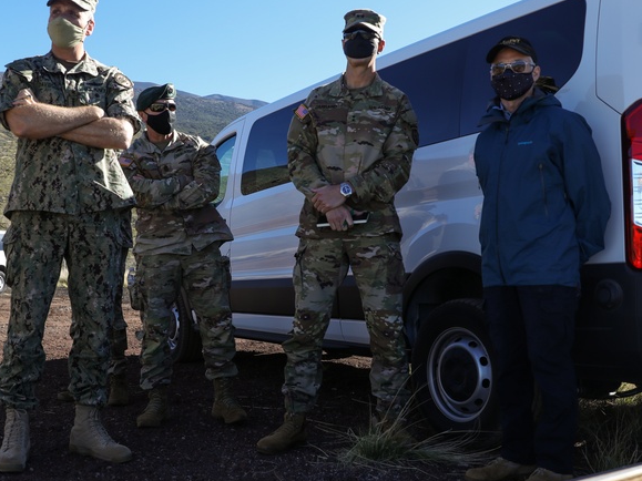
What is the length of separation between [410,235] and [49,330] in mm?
7094

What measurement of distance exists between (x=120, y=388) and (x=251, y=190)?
5.95ft

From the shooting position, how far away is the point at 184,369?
19.9ft

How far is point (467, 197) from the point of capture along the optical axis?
3653 millimetres

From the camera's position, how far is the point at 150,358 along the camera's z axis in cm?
418

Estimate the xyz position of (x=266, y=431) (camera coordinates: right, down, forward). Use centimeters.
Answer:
(-31, 109, 407)

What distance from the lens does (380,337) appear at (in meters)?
3.59

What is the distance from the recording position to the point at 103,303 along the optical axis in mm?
3373

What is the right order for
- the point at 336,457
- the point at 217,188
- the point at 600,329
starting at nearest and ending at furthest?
1. the point at 600,329
2. the point at 336,457
3. the point at 217,188

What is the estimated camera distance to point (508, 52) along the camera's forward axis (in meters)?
3.23

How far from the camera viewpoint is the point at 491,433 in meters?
3.48

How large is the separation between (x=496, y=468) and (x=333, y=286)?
45.0 inches

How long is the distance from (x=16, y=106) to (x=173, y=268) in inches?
57.2

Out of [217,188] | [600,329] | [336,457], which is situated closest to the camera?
[600,329]

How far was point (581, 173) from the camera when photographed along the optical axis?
2.93 m

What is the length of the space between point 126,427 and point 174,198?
54.5 inches

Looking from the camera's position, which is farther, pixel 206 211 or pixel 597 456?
pixel 206 211

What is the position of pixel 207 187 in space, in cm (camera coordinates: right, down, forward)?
(-70, -32, 439)

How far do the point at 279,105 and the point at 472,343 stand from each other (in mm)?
2607

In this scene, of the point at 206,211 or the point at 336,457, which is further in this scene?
the point at 206,211

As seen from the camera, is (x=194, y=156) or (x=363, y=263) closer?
(x=363, y=263)

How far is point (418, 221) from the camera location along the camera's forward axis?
392 centimetres

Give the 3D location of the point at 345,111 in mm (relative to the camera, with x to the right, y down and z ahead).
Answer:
(121, -666, 3745)
